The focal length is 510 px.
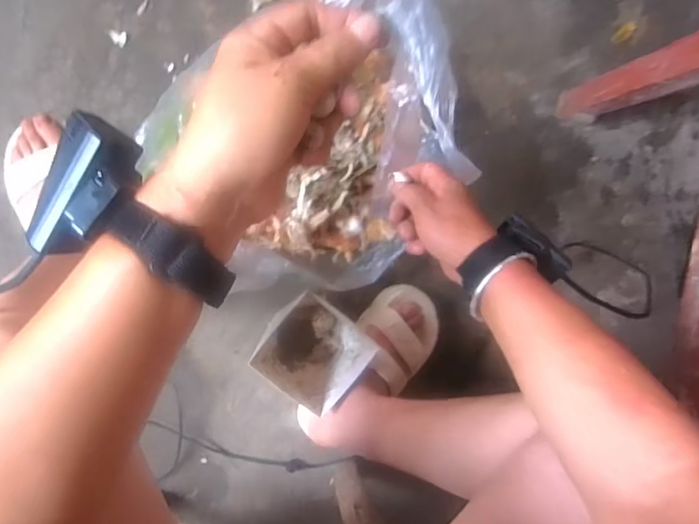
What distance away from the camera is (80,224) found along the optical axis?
0.230 m

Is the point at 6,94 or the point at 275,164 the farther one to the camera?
the point at 6,94

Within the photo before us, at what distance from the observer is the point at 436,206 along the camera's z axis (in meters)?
0.474

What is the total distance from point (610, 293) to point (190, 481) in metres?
0.708

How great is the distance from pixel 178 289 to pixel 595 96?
2.149ft

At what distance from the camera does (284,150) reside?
0.860 ft

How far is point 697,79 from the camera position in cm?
61.2

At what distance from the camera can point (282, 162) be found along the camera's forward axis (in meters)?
0.266

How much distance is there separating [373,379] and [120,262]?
0.487m

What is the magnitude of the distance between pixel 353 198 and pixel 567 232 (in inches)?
13.54

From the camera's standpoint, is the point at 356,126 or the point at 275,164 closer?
the point at 275,164

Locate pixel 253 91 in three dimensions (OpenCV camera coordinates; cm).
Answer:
(-4.7, -7.9, 24.6)

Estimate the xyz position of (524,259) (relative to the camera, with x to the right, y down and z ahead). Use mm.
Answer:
(142, 0, 452)

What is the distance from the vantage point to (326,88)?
10.74 inches

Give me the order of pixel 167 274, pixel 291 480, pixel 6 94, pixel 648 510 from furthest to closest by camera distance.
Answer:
1. pixel 291 480
2. pixel 6 94
3. pixel 648 510
4. pixel 167 274

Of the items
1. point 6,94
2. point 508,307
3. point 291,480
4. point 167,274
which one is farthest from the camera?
point 291,480

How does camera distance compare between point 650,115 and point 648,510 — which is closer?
point 648,510

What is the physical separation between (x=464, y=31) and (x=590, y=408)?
1.959ft

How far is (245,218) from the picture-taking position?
265 millimetres

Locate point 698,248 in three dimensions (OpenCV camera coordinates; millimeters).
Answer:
(326, -9, 538)

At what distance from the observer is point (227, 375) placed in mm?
740

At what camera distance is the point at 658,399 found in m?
0.336

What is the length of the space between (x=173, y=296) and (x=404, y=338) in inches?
20.63
